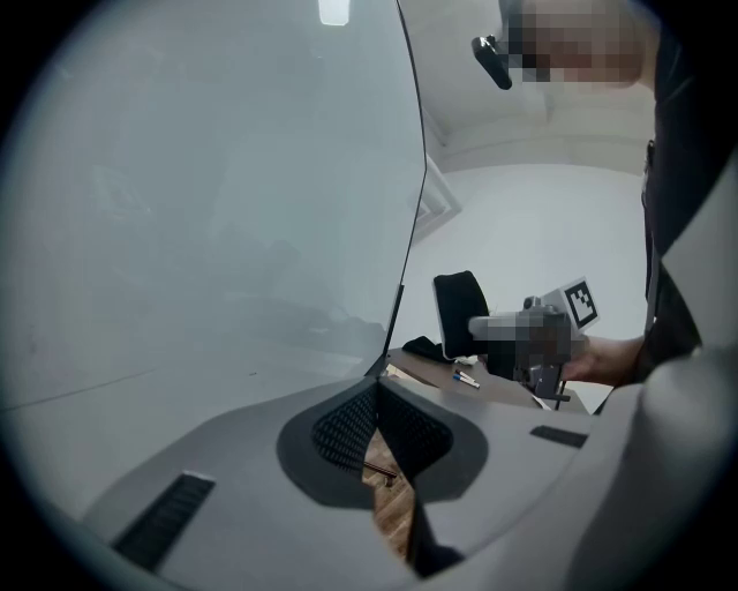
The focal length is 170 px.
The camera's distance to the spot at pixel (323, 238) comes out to 0.193 metres.
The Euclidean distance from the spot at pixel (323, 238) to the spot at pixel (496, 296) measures 1.514 metres.
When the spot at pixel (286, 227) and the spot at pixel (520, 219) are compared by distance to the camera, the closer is the spot at pixel (286, 227).
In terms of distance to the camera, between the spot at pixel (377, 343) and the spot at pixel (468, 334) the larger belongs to the spot at pixel (377, 343).
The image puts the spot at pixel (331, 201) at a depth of 0.187 metres.
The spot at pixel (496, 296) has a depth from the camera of 1.250 metres.
